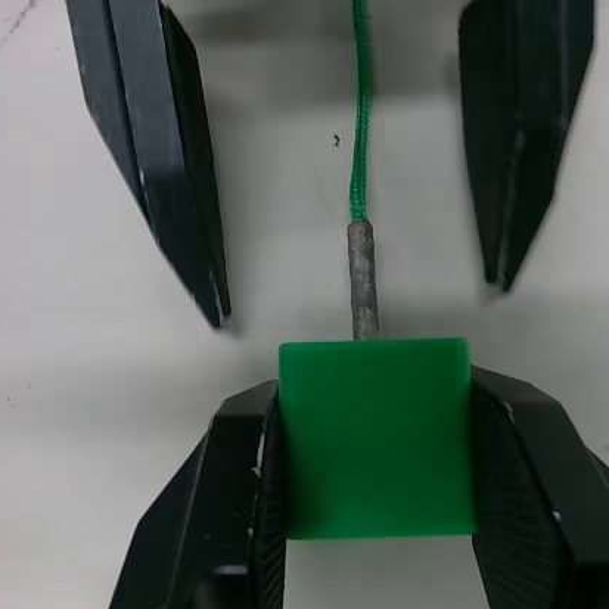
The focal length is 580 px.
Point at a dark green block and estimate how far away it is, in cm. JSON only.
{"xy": [375, 412], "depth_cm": 8.1}
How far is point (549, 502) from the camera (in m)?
0.062
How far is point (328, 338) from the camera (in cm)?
10.5
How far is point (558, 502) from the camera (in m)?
0.062
